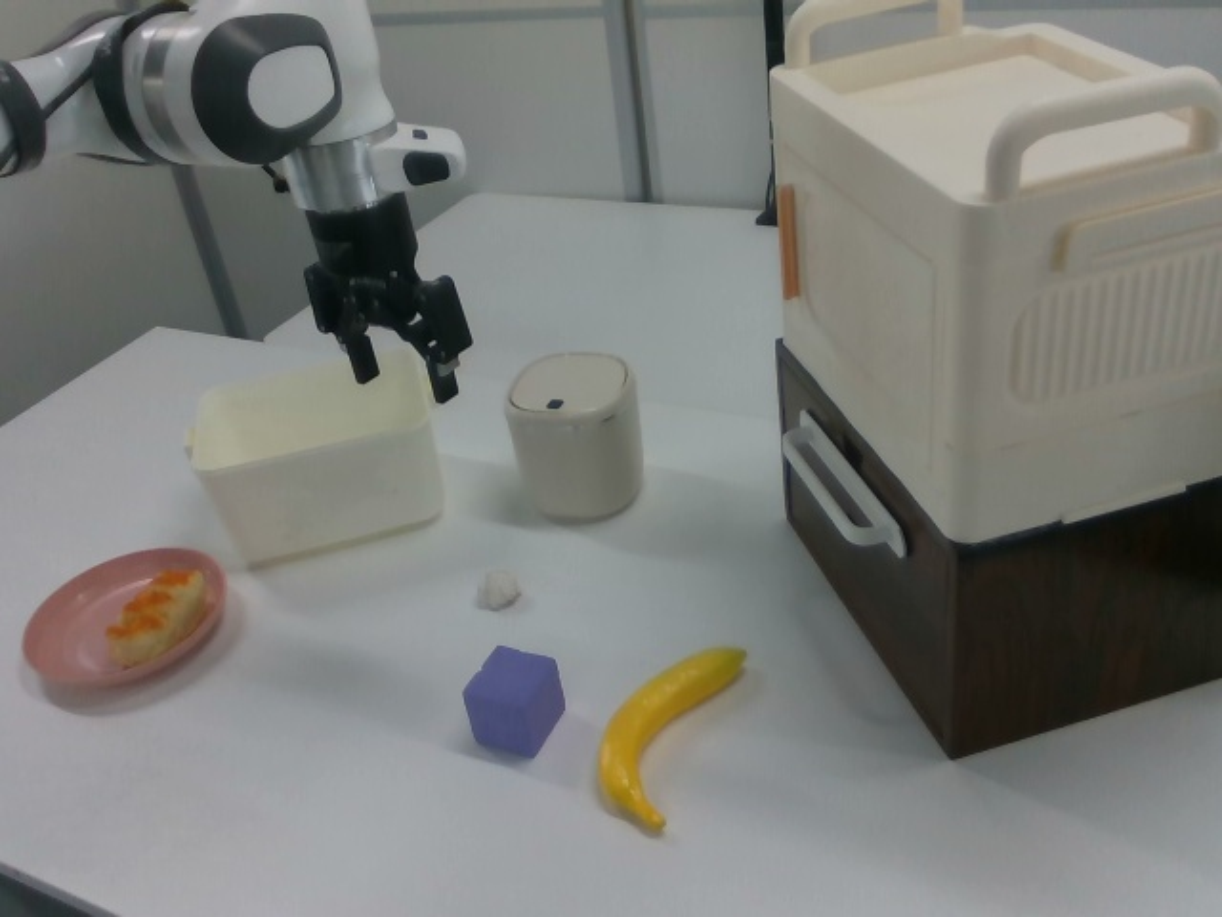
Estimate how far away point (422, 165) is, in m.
0.833
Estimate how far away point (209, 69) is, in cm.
69.9
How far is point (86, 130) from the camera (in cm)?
75.6
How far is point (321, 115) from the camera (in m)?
0.762
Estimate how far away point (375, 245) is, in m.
0.852
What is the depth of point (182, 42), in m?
0.706
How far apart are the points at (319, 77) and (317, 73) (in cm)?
0.3
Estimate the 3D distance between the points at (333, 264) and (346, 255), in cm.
1.6
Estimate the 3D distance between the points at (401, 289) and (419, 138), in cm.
11.2
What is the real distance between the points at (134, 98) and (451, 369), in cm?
29.6
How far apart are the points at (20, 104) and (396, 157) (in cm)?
23.9
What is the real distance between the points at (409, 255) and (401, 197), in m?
0.042
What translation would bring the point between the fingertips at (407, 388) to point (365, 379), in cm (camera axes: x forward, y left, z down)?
2.0, 3.9, -0.9
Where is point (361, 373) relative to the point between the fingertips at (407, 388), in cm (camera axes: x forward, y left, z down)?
1.5, 4.1, -1.4
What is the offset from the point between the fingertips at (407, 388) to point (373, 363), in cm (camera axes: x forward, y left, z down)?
2.3, 3.3, -2.2
